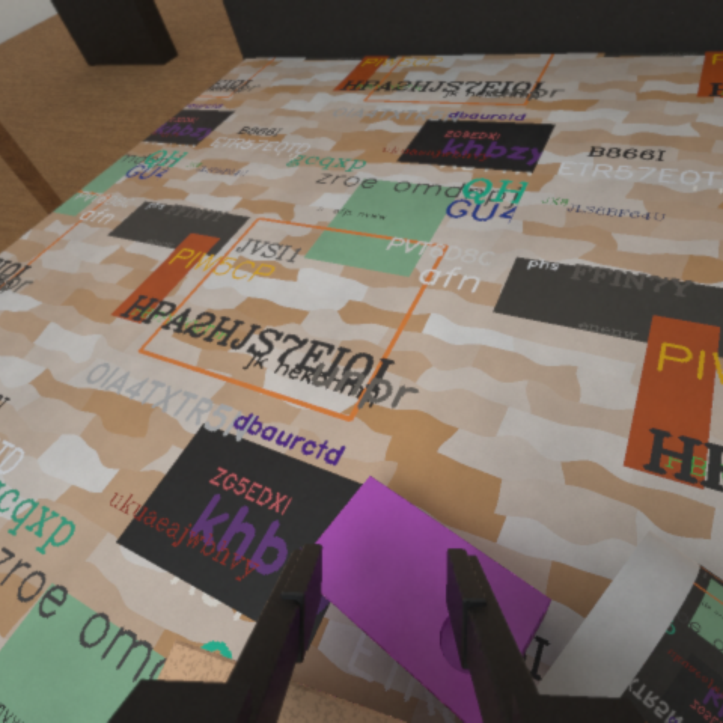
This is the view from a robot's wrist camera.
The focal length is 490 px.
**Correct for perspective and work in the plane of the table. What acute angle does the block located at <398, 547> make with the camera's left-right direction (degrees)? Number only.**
40

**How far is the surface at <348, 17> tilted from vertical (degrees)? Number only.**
0

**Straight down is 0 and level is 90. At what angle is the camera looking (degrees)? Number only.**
40

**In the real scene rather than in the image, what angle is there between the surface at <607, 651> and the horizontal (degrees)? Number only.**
23

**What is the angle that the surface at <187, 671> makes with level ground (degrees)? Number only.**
0

